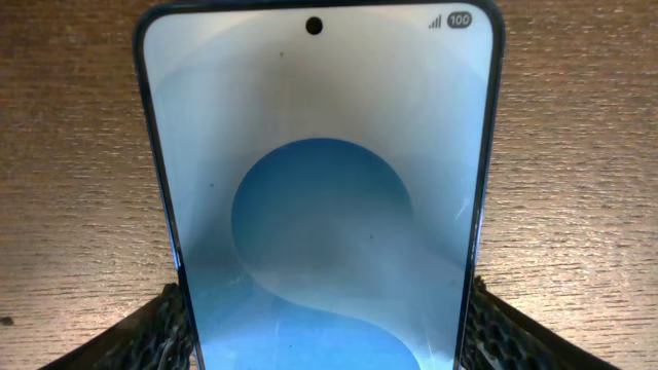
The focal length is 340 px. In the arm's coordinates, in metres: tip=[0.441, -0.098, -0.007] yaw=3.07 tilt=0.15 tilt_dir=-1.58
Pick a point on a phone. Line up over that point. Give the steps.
Phone: pixel (320, 176)
Where the gripper would land: (326, 303)
Offset right in the picture ≈ -0.002 m
Offset up in the picture ≈ 0.041 m
Picture right, in the arm's axes = (cos(yaw), sin(yaw)) = (cos(3.07), sin(3.07)) = (-0.997, 0.072)
Picture up, in the arm's axes = (-sin(yaw), cos(yaw)) = (-0.072, -0.997)
Move = offset right × picture right + offset up × picture up = -0.002 × (-0.997, 0.072) + 0.041 × (-0.072, -0.997) = (-0.001, -0.041) m
New position = tip + move = (0.441, -0.098) + (-0.001, -0.041) = (0.440, -0.139) m
Distance to move = √((-0.001)² + (-0.041)²) = 0.041 m
Lined up before moving (within 0.02 m)? 0.041 ≥ 0.02, so no
